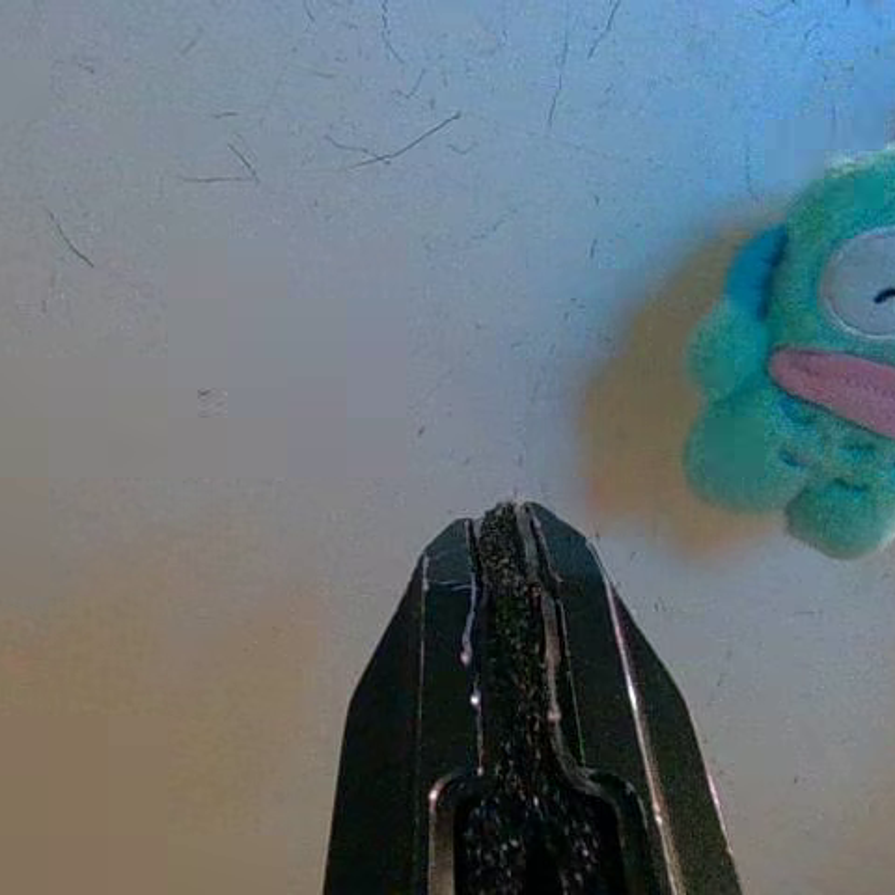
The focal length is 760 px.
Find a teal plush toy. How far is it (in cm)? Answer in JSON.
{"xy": [847, 353], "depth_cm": 17.2}
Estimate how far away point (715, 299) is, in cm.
19.8
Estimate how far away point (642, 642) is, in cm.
8.0
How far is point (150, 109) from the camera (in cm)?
17.4
